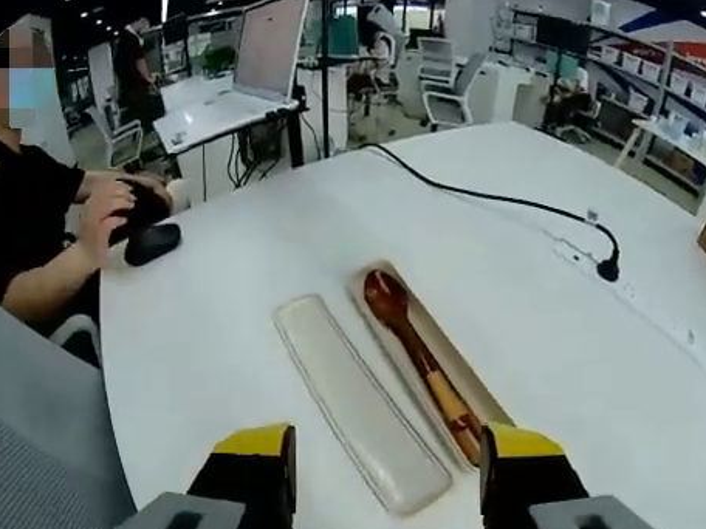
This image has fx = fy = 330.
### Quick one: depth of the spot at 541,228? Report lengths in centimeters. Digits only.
44.9

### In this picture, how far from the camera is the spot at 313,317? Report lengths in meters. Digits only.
0.333

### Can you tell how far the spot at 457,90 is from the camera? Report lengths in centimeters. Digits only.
224.4

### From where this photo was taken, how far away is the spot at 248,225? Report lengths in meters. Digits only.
0.474

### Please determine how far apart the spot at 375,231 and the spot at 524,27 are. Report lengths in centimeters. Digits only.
635.1

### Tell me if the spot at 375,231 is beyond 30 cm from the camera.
Yes.

